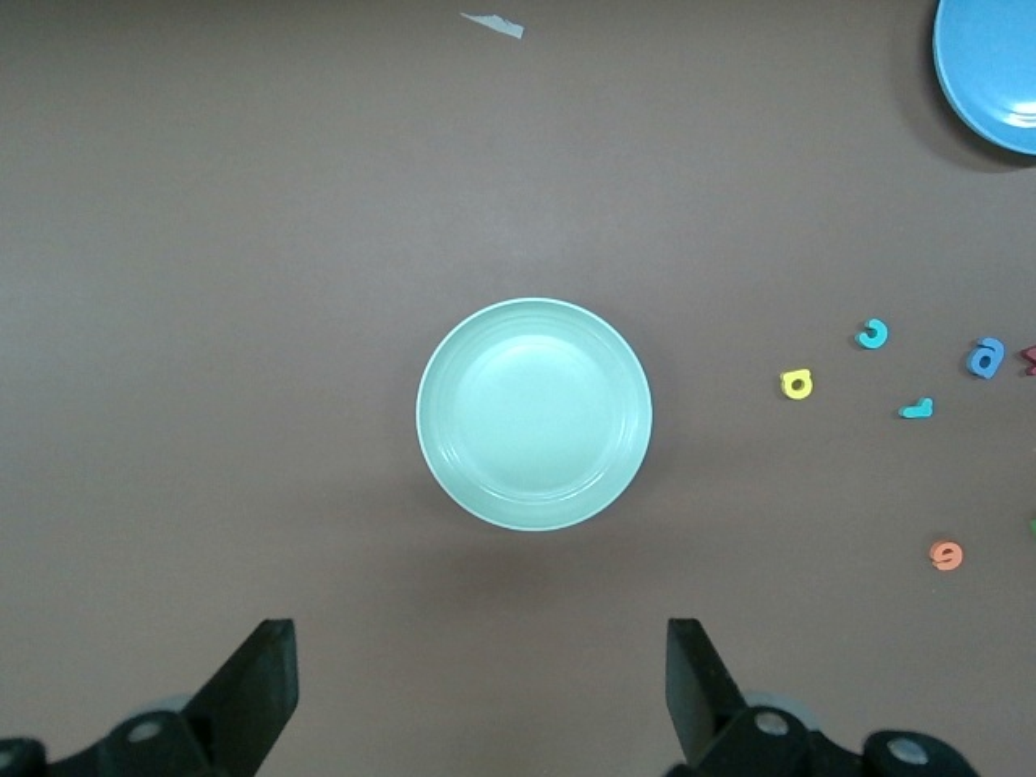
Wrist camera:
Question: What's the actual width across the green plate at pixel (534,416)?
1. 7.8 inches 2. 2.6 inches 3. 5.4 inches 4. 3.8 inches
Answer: 1

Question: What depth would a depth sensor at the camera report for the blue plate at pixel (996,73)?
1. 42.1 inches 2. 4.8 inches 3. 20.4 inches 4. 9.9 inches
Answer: 3

